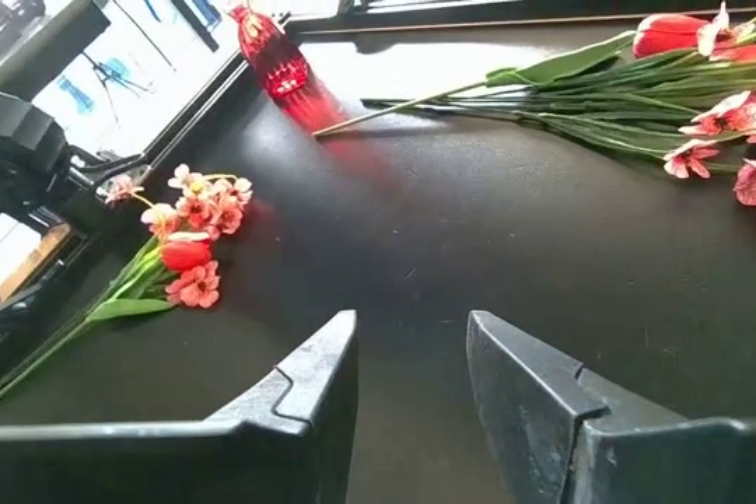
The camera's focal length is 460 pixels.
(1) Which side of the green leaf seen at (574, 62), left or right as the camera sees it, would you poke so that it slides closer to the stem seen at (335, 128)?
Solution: right
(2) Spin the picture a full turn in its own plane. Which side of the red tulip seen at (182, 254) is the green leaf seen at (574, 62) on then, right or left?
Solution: right
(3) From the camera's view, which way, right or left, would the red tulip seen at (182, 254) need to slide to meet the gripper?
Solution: right
